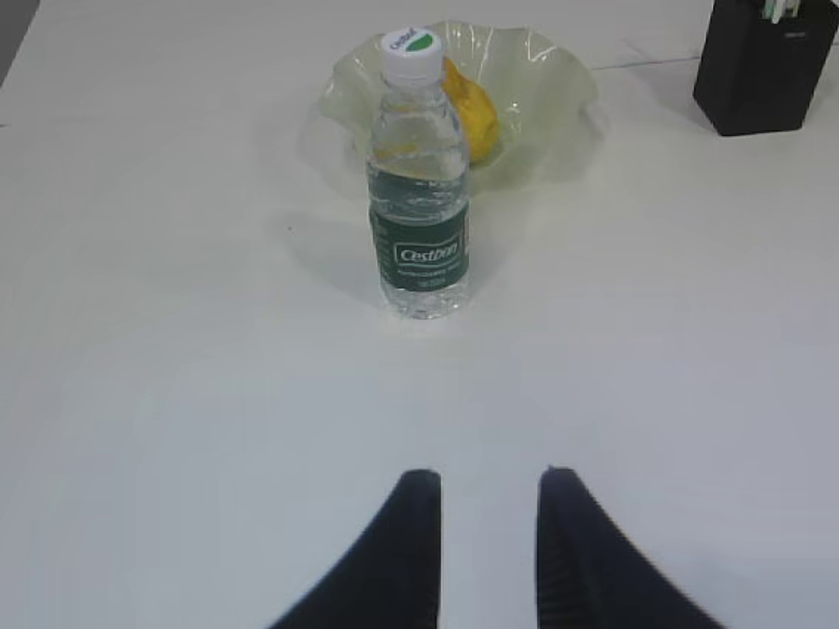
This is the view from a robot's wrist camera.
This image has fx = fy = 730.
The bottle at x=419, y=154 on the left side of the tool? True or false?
true
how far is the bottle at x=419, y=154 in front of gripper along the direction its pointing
around 299 millimetres
